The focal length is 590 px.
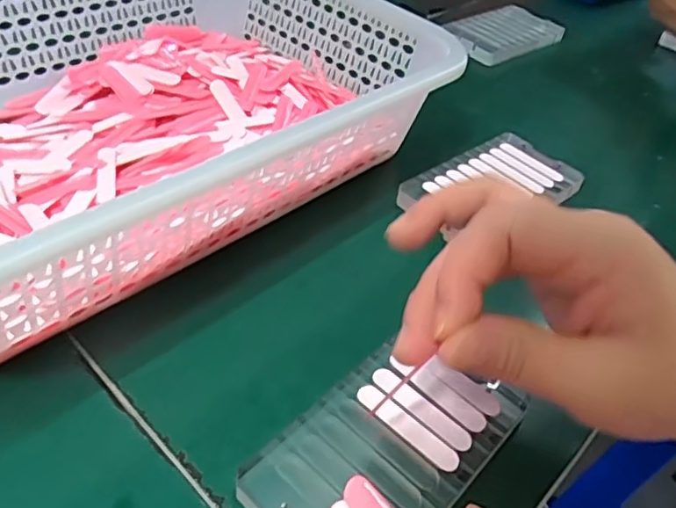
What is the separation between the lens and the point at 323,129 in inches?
11.53

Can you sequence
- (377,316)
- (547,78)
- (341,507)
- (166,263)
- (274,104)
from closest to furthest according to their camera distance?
(341,507), (166,263), (377,316), (274,104), (547,78)

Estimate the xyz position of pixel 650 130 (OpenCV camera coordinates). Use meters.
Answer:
(0.256, -0.101, 0.486)

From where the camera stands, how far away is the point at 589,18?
646mm

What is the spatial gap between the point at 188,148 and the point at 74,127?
8.8 cm

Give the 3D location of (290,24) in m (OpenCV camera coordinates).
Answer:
(-0.038, -0.183, 0.472)

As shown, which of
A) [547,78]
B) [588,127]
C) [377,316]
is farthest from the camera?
[547,78]

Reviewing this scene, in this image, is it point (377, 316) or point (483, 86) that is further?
point (483, 86)

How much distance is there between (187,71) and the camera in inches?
15.88

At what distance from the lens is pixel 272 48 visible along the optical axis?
0.491m

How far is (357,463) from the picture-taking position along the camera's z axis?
0.239m

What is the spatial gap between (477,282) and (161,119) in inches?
10.36

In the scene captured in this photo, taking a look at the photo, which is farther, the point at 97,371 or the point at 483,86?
the point at 483,86

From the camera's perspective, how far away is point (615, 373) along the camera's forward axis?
0.186m

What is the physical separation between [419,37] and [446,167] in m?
0.089

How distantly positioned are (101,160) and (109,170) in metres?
0.012

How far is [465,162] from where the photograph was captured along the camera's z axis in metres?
0.410

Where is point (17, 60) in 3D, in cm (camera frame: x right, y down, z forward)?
(-22.0, -13.3, 40.7)

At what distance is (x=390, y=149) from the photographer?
0.401 metres

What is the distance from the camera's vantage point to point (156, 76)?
406mm

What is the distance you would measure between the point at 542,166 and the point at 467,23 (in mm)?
246

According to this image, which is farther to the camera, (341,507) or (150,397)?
(150,397)

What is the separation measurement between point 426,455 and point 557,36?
1.669ft
